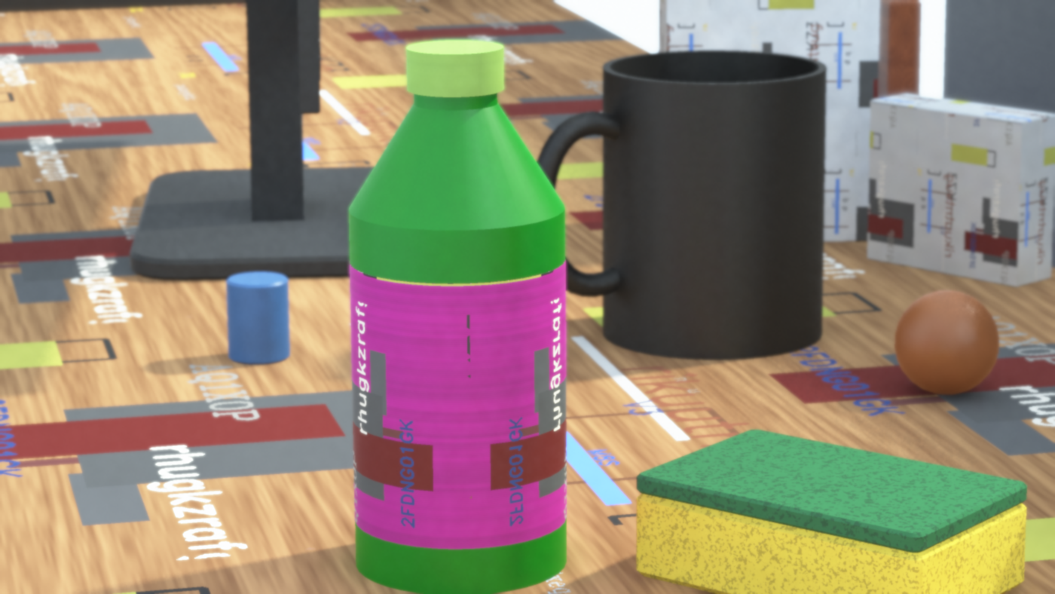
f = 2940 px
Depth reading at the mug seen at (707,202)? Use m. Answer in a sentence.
Looking through the camera, the mug seen at (707,202) is about 1.16 meters away.

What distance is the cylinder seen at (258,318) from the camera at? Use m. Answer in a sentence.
The range from the camera to the cylinder seen at (258,318) is 1.17 meters.

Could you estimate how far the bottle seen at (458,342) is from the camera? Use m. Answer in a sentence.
Relative to the camera, the bottle seen at (458,342) sits at a depth of 0.88 meters.

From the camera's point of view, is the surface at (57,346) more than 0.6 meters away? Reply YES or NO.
YES

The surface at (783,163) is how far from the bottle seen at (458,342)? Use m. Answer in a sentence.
A straight line from the bottle seen at (458,342) to the surface at (783,163) would be 0.32 meters long.

